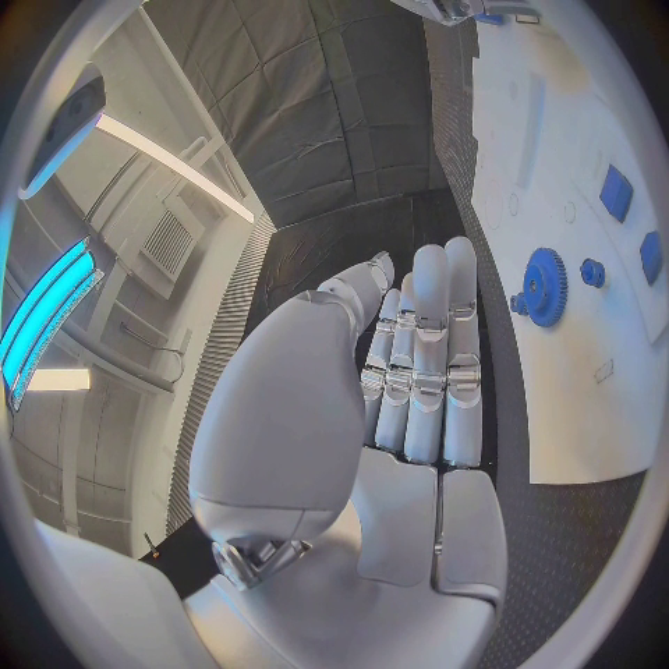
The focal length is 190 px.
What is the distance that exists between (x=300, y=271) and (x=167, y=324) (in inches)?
61.63

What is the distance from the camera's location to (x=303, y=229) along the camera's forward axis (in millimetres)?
1299

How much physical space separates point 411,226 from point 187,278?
2177 mm

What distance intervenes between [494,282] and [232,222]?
245.1 centimetres

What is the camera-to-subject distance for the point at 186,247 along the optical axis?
4.974 ft

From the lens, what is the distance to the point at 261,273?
1.29 meters

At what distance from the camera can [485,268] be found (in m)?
0.25

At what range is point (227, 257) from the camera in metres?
1.60

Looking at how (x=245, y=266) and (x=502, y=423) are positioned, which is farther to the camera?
(x=245, y=266)

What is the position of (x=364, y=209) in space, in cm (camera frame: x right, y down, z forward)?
(17.2, -64.7, 110.7)

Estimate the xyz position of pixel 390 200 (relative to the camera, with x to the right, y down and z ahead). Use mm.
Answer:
(334, -681, 1045)

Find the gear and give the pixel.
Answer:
(542, 287)

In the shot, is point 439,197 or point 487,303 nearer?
point 487,303

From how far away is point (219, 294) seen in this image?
1406mm

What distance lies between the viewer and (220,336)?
120.5cm

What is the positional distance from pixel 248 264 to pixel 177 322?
0.90 m

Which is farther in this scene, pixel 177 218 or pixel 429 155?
pixel 177 218

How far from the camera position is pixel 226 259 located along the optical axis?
159.1cm
